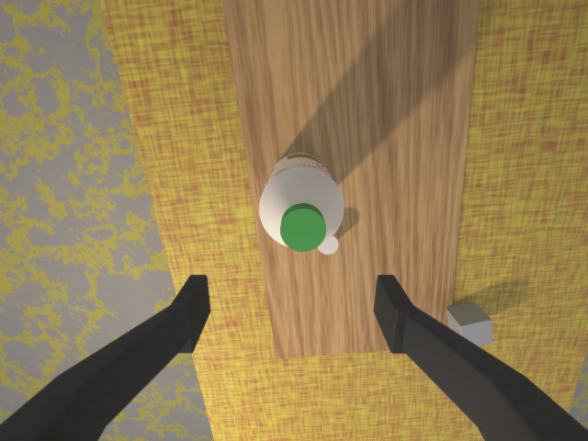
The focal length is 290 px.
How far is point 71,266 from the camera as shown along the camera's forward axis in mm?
1128

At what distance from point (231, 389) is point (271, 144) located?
14.20 inches

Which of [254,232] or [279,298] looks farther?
[279,298]

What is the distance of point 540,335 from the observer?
0.40 meters

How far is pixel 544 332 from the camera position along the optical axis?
39.8 centimetres

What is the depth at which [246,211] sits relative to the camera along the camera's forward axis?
342 millimetres

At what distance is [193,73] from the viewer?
0.29 metres

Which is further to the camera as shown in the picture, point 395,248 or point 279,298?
point 279,298

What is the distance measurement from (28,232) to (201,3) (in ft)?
4.06

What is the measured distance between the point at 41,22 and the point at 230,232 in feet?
3.40

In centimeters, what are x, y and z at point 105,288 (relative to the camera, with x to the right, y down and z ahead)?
(-75.5, 27.4, 116.0)

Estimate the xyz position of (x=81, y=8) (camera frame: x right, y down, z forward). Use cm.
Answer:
(-62.2, -62.0, 84.9)

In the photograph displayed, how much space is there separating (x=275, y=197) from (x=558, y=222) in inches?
13.97

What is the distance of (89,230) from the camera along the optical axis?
1.08m

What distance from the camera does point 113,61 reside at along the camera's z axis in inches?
35.18

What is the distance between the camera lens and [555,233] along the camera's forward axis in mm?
350

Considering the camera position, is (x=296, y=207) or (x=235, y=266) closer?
(x=296, y=207)
